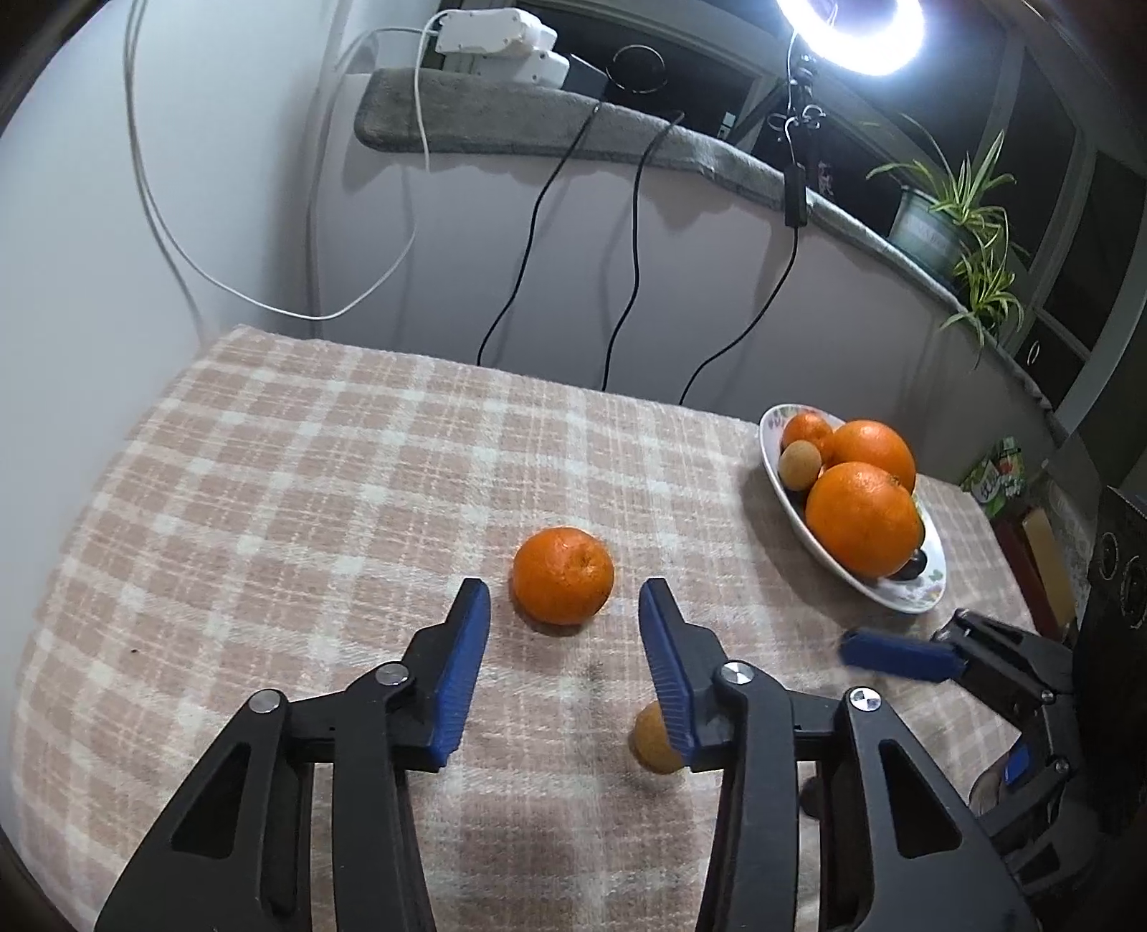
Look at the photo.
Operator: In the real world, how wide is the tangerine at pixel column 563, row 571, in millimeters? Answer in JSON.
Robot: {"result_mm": 39}
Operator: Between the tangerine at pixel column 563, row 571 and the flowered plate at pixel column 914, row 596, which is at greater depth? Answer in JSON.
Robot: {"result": "flowered plate"}
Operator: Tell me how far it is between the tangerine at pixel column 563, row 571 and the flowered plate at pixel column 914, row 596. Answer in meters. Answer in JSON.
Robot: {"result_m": 0.225}
